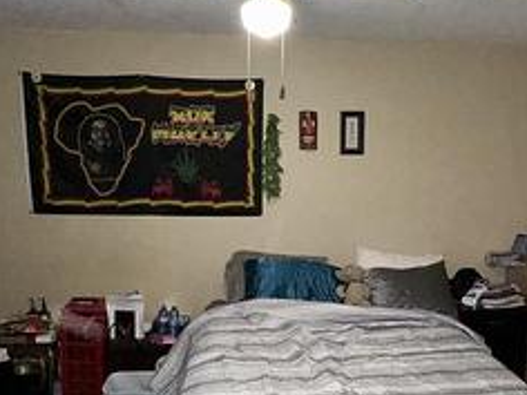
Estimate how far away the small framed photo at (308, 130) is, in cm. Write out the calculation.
Opposite edges: (308, 110), (308, 151)
Physical size ≈ 27.4 cm
Size in pixels = 151 - 110 = 41 px
Focal length ≈ 550 px
Depth = focal length · physical size / size in pixels = 550 · 27.4 / 41 = 367.6 cm
